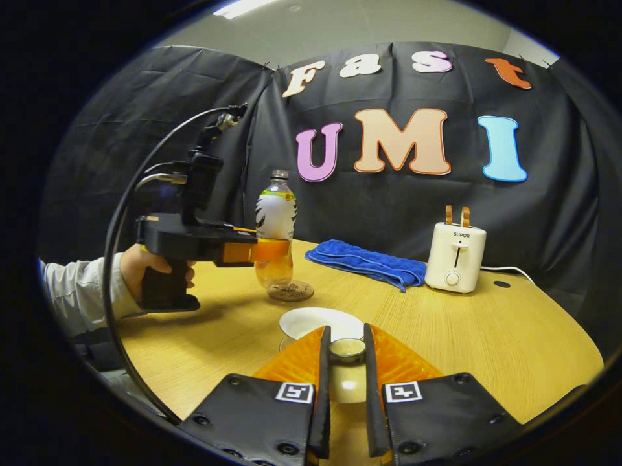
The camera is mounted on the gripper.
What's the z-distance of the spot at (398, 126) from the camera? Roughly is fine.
About 69 cm from the camera.
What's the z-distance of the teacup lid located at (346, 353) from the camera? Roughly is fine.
About 11 cm from the camera.
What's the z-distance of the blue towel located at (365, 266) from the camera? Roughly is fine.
About 51 cm from the camera.
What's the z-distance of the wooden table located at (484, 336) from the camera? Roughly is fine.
About 19 cm from the camera.
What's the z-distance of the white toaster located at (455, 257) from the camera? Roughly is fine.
About 36 cm from the camera.
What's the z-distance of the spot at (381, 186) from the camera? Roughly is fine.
About 76 cm from the camera.
